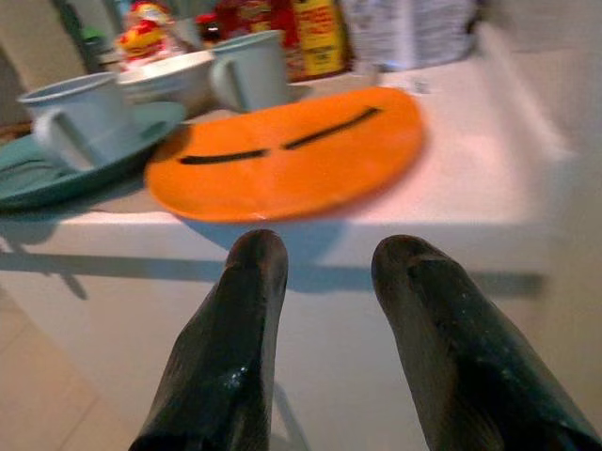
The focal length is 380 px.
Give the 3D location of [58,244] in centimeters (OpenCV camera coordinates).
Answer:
(-21.1, 2.1, 33.0)

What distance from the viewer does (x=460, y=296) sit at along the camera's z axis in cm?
6.7

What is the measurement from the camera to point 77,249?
324 mm

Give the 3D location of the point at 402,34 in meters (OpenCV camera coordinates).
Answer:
(0.123, -0.226, 0.458)

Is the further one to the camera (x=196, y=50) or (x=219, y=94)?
(x=196, y=50)

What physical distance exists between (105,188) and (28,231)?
0.077 metres

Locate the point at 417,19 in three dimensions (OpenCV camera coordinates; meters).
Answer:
(0.137, -0.238, 0.446)

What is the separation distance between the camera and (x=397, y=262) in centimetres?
8.7

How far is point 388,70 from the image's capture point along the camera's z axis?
1.591 ft

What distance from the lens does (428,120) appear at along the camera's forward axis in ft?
1.016

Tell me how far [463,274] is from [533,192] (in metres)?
0.136

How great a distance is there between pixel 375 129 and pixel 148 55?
447mm

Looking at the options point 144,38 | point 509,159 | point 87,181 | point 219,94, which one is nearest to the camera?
point 509,159

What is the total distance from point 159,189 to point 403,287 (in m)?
0.243

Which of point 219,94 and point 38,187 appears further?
point 219,94

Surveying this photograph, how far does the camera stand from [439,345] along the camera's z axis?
0.063 metres

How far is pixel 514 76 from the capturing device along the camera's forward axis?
0.841ft

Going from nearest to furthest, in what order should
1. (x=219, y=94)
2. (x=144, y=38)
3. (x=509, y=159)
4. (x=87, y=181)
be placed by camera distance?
1. (x=509, y=159)
2. (x=87, y=181)
3. (x=219, y=94)
4. (x=144, y=38)

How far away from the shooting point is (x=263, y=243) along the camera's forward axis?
0.094 m

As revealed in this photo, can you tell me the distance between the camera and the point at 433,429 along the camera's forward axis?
0.226 feet

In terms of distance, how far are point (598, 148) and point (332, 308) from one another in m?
0.183

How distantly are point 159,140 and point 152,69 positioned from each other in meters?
0.246

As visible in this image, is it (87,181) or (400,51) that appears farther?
(400,51)
